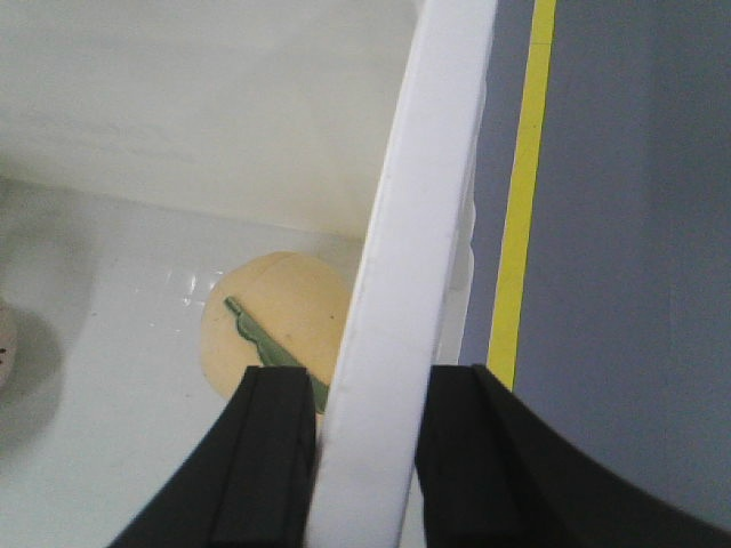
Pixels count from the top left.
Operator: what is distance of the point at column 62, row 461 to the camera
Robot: ~12.9 inches
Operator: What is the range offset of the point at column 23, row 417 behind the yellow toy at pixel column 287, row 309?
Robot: ~2.7 inches
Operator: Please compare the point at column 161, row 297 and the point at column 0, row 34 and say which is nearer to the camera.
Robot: the point at column 0, row 34
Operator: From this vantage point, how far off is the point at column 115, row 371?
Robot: ~13.2 inches
